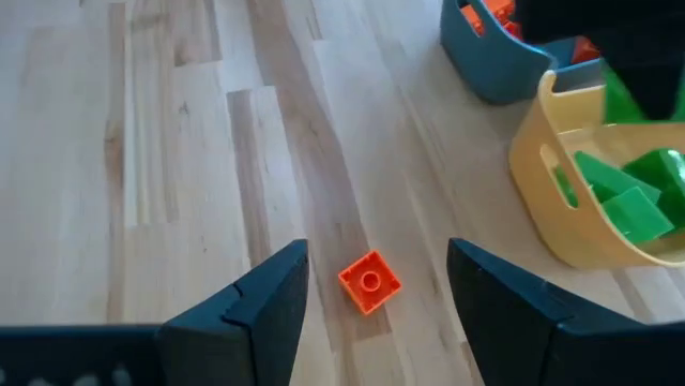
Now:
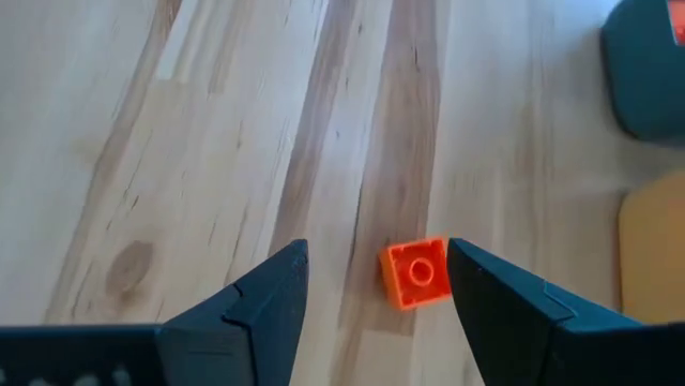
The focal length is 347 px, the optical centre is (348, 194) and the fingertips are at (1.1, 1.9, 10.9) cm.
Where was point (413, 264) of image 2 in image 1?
[363, 278]
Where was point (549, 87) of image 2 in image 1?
[417, 97]
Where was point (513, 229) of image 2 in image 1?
[435, 215]
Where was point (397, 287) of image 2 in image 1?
[357, 300]
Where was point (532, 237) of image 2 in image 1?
[450, 213]
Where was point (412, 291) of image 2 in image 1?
[369, 297]
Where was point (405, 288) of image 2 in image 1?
[363, 298]
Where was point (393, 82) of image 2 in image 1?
[300, 150]
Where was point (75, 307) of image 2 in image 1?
out of view
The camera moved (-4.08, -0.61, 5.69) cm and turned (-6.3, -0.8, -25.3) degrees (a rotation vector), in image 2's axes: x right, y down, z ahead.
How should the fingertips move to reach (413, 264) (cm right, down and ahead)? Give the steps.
Match in image 1: (363, 278)
Lens distortion: small
Without the rotation = (363, 278) rotated by (6.3, 0.8, 25.3) degrees = (339, 239)
Disparity in x = 339 - 413 = -74 px
Pixels from centre = 339 - 348 = -9 px
Depth = (focal length × move right - pixels from centre × move ahead) / disparity = (347 × (-4.08) - (-9) × 5.69) / (-74) = (-1415.76 - (-51.21)) / (-74) = -1364.55 / (-74) = 18.4 cm
Right of the camera = (x - centre x) × depth / focal length = (413 - 348) × 18.4 / 347 = 3.4 cm
Down from the camera = (y - centre y) × depth / focal length = (264 - 194) × 18.4 / 347 = 3.7 cm
Offset = (right, down, depth) - fingertips = (3.4, 3.7, 18.4) - (1.1, 1.9, 10.9) = (2.3, 1.8, 7.5) cm
Between the fingers? no
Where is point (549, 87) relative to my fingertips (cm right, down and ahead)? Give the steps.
Match in image 1: (417, 97)
Lens distortion: small
Without the rotation = (417, 97) rotated by (6.3, 0.8, 25.3) degrees = (469, 97)
Disparity in x = 469 - 549 = -80 px
Pixels from centre = 469 - 348 = 121 px
Depth = (focal length × move right - pixels from centre × move ahead) / disparity = (347 × (-4.08) - 121 × 5.69) / (-80) = (-1415.76 - 688.49) / (-80) = -2104.25 / (-80) = 26.3 cm
Right of the camera ≈ 15.3 cm
Down from the camera ≈ -8.3 cm
Offset = (right, down, depth) - fingertips = (15.3, -8.3, 26.3) - (1.1, 1.9, 10.9) = (14.2, -10.2, 15.4) cm
Between the fingers? no
